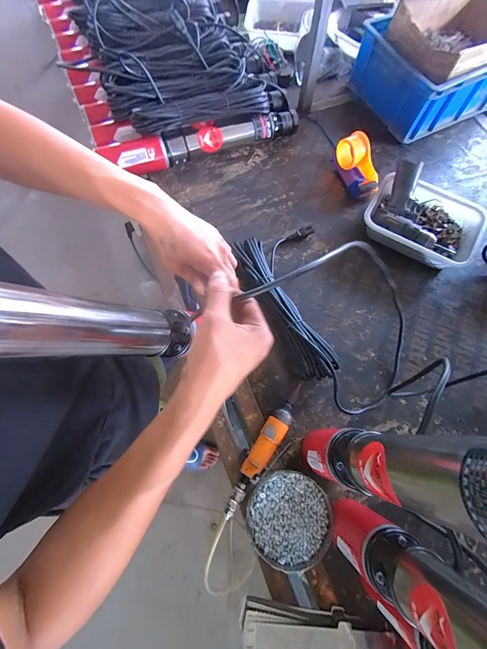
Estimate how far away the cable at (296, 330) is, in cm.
60.9
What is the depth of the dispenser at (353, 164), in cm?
72.6
